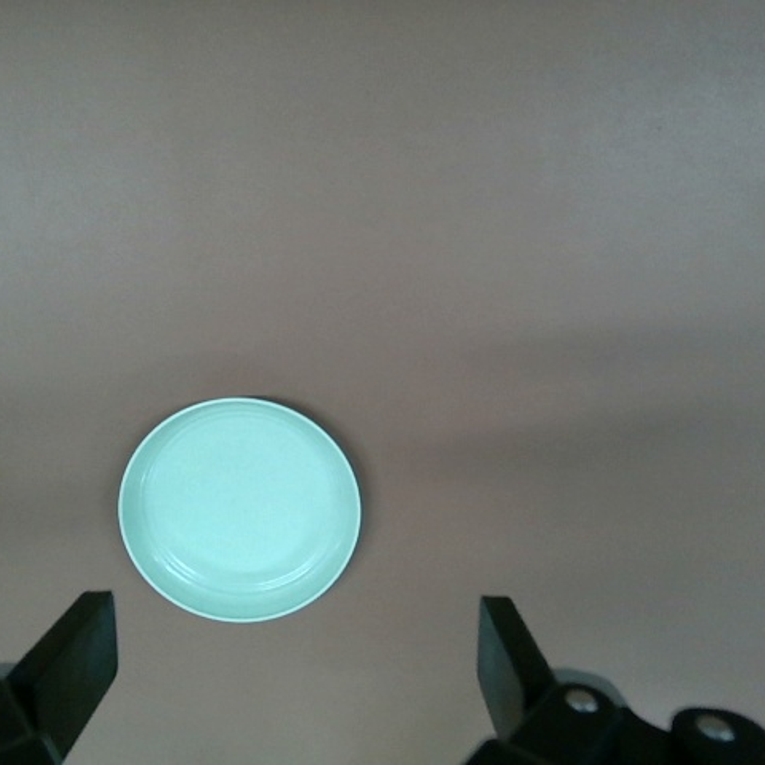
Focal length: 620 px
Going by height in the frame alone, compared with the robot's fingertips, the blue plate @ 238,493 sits higher.
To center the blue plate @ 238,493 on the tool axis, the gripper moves 7.6 cm to the left and 7.4 cm down.
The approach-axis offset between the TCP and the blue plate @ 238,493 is 35.8 cm.
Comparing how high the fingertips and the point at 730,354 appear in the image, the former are lower.
